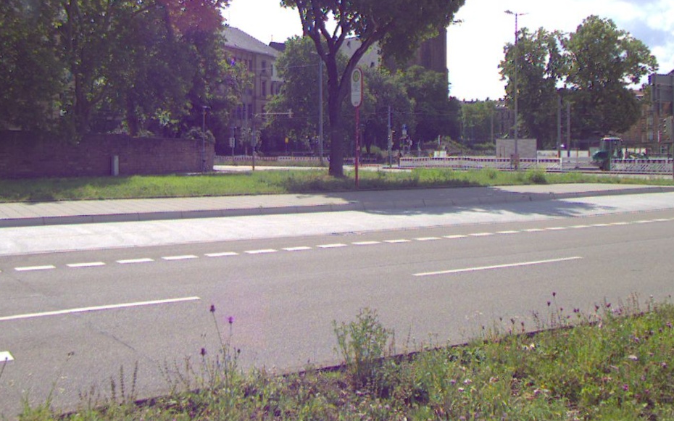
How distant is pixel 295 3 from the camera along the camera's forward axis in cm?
2670

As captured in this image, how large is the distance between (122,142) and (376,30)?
20579mm

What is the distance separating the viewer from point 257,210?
53.4 ft

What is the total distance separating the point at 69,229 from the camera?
12564 mm

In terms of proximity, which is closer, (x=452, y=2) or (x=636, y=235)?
(x=636, y=235)

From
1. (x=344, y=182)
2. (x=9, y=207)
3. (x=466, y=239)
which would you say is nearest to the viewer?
(x=466, y=239)

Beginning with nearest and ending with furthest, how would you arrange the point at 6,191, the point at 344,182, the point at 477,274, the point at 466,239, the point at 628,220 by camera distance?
the point at 477,274 → the point at 466,239 → the point at 628,220 → the point at 6,191 → the point at 344,182

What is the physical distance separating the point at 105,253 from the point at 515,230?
7407mm

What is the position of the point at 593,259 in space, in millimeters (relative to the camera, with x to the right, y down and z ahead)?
(3177, 564, 9612)

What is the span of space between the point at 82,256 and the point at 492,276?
18.1 ft

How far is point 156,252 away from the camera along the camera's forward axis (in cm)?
1016

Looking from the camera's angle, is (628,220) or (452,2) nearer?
(628,220)

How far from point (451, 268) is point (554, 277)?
1.15m

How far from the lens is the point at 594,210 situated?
1821 centimetres

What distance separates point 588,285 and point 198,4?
33959 millimetres

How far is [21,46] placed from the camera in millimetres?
28678

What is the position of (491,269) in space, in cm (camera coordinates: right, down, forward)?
(177, 64, 876)

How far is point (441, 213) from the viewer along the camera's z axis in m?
16.8

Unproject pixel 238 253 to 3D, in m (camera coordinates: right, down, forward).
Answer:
(-1.40, 0.59, 10.12)

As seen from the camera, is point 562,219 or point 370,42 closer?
point 562,219

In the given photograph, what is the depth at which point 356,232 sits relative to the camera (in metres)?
12.9

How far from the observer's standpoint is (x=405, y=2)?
25424 millimetres

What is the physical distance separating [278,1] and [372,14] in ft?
13.5
